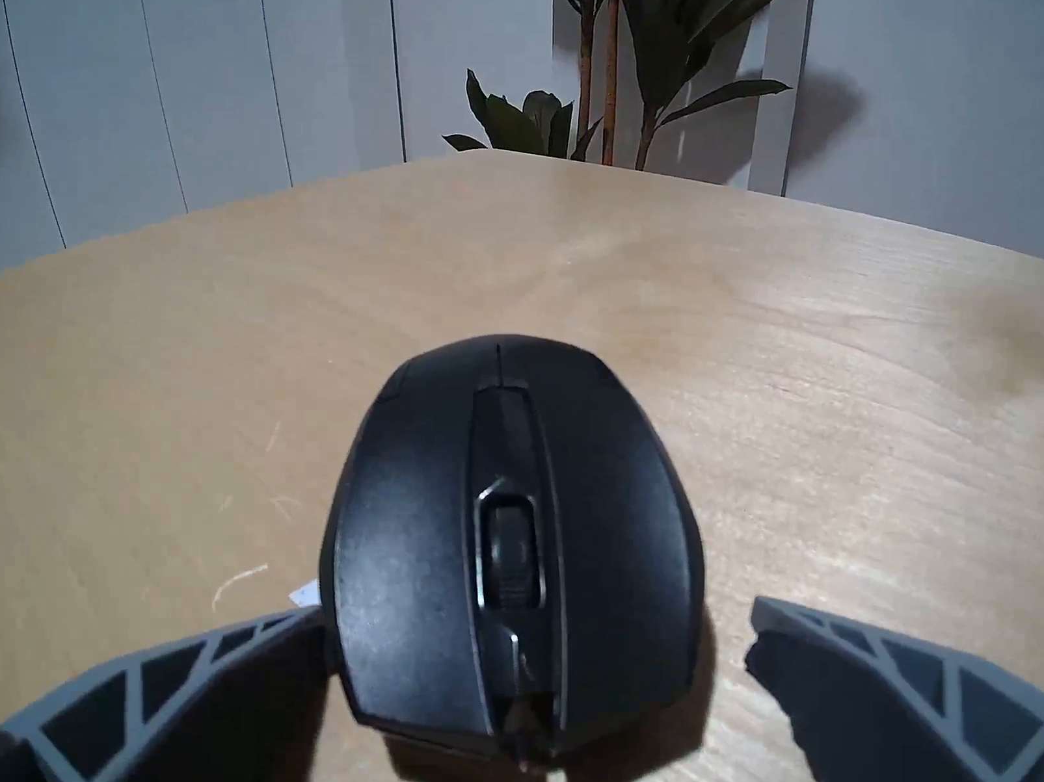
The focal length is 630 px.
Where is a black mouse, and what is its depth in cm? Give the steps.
Pixel: (511, 565)
Opposite edges: (328, 519), (703, 577)
Size in pixels = sqrt((703 - 328)^2 + (577 - 519)^2) = 379 px
True size: about 6.2 cm
Depth = focal length * true size / size in pixels = 630 * 6.2 / 379 = 10.3 cm
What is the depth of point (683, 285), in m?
0.266
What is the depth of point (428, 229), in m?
0.343
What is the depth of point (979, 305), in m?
0.251
